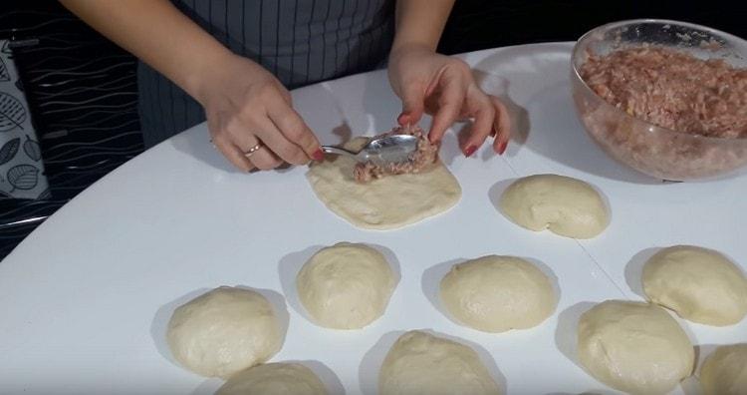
Depth estimate for the flattened dough round at (382, 193), please.
a) 992mm
b) 1631mm
a
Estimate how far from the lens the surface at (726, 322) is.
a) 902mm
b) 577mm
c) 1410mm
a
Estimate the camera's range to the metal spoon at (380, 150).
a) 465mm
b) 1002mm
b
What's the range from the camera to the surface at (12, 297)?
a) 1698mm
b) 3309mm
c) 872mm
d) 6446mm
c
Any idea how far the flattened dough round at (382, 193) is from the metal spoon at (380, 150)?
a) 89mm
b) 41mm
b
How far would I have to move to get from the surface at (558, 257) to the surface at (495, 290) in a straight line?
a) 83mm
b) 18mm
c) 177mm
d) 39mm
a
